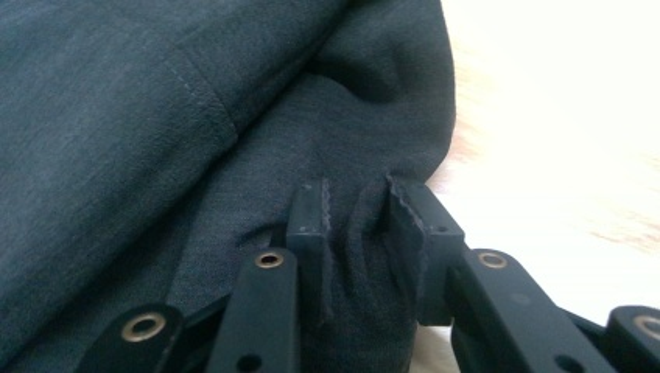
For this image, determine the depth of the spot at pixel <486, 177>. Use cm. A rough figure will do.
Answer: 11 centimetres
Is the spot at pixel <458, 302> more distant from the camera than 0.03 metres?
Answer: yep
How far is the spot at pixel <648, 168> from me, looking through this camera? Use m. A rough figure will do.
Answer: 0.11 metres
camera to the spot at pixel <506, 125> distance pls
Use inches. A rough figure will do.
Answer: 5 inches
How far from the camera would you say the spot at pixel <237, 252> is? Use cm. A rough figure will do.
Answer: 8 centimetres
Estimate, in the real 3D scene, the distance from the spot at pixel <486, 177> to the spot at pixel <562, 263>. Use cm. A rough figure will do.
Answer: 3 centimetres
